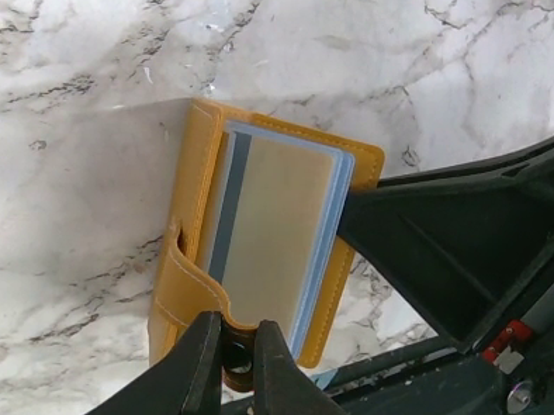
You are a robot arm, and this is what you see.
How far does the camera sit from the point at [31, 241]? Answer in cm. approximately 22.0 cm
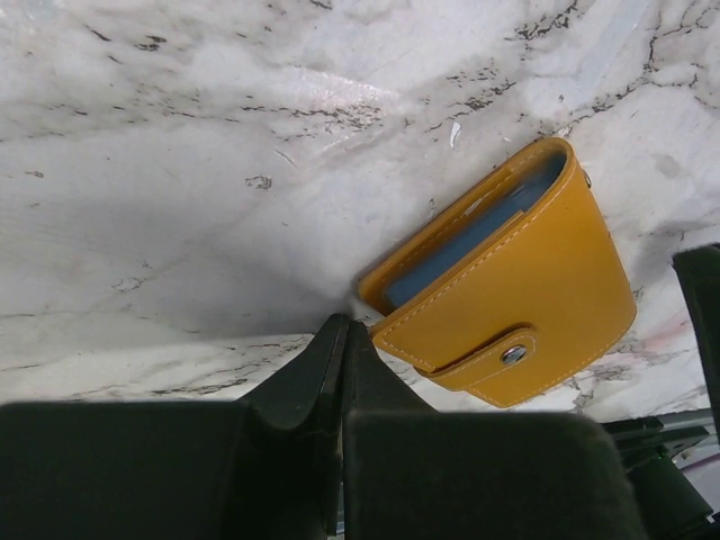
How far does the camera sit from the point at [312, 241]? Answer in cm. approximately 12.3 cm
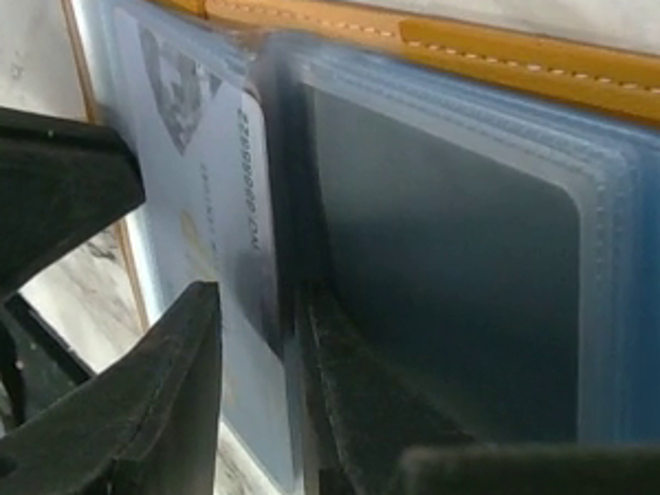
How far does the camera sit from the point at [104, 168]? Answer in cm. approximately 17.4 cm
